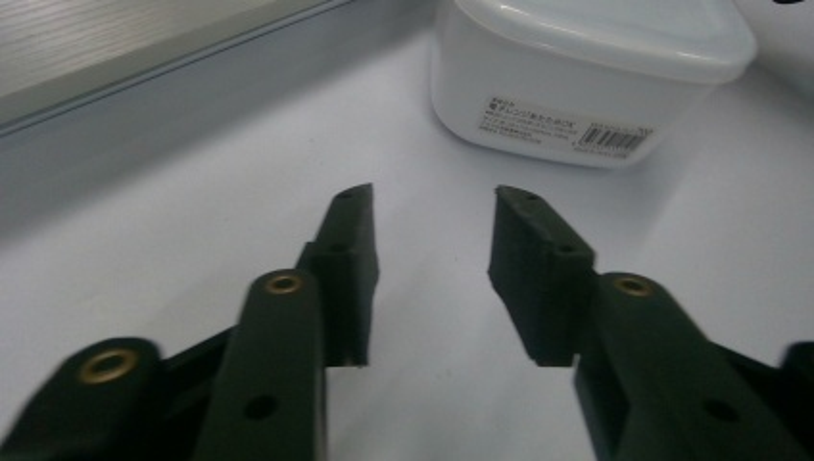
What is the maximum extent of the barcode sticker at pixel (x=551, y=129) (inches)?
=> 2.6 in
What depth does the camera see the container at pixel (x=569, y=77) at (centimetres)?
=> 14.7 cm
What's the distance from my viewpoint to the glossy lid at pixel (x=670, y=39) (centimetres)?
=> 14.0 cm
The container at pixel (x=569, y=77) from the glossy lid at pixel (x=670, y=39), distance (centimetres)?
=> 3.4 cm
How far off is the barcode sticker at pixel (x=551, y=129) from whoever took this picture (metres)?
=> 0.168 m
